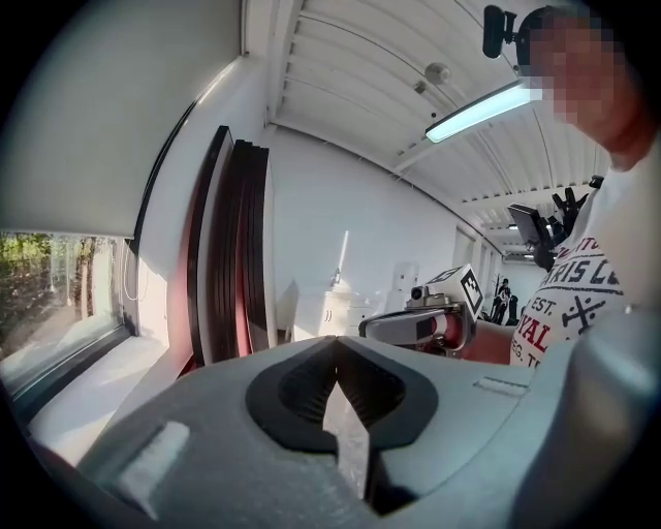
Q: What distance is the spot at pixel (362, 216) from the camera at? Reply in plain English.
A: Its depth is about 6.9 ft.
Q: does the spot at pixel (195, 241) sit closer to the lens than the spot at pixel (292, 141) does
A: yep
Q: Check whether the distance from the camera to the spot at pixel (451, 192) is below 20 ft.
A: yep
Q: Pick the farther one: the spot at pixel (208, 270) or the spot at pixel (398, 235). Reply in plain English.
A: the spot at pixel (398, 235)
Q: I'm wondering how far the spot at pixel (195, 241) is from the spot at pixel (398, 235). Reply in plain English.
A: The distance is about 8.1 ft.
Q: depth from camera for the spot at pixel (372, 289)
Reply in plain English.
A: 7.2 ft, roughly.
